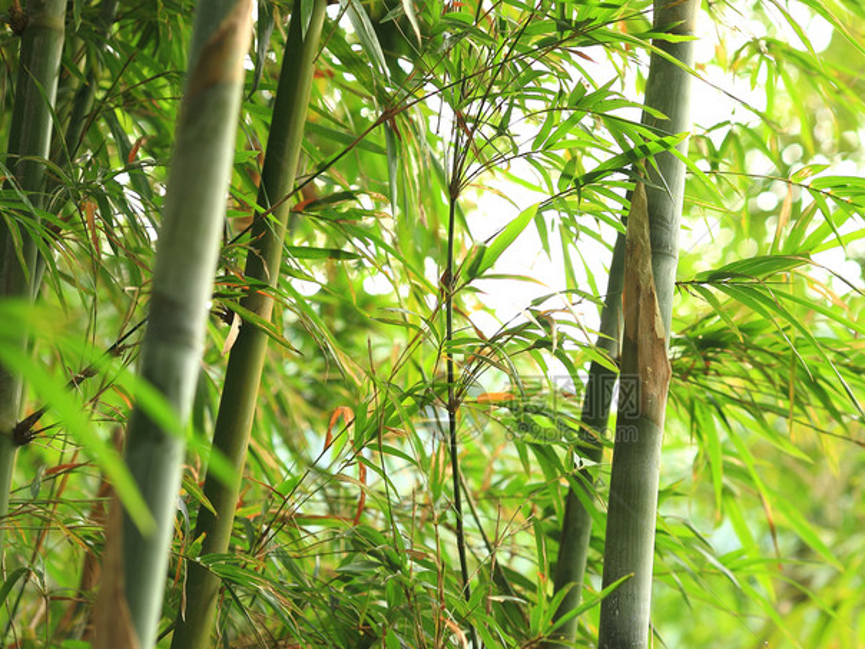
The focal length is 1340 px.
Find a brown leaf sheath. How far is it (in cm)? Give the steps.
Location: (643, 320)
Edges: (638, 185), (652, 420)
Apparent size = √((652 − 638)² + (420 − 185)²) = 235 px
Actual size ≈ 24.3 cm
Distance from the camera = focal length × actual size ÷ apparent size = 1340 × 24.3 ÷ 235 = 138.6 cm
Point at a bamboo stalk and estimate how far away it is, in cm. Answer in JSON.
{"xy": [573, 549], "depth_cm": 160.2}
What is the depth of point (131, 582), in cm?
92.7
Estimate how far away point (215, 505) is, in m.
1.352
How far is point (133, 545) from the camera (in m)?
0.930
